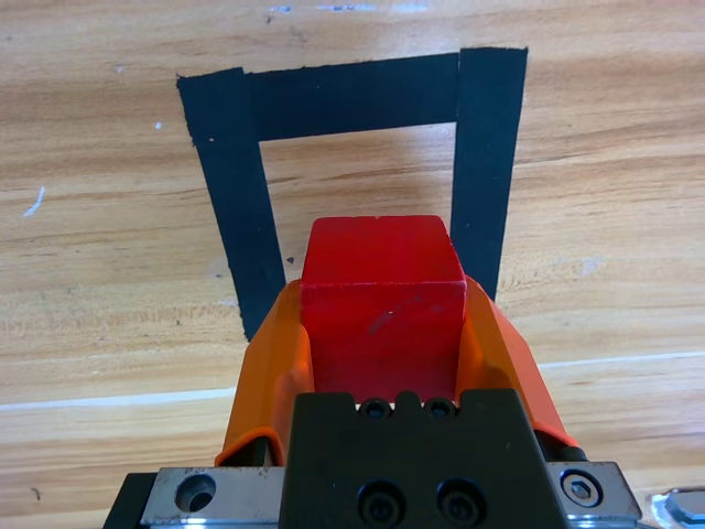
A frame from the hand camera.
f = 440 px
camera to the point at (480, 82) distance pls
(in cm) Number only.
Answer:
12.9
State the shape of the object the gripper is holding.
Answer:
A cube-like block.
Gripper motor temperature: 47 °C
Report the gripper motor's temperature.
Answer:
47 °C
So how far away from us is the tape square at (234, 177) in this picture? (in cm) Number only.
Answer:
14.3
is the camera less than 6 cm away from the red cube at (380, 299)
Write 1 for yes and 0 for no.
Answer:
0
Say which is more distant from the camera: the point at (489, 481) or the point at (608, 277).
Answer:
point at (608, 277)
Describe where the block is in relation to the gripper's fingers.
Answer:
The block is between the gripper's two orange fingers.
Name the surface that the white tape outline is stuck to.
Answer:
The tape is black; it's on a wooden surface.
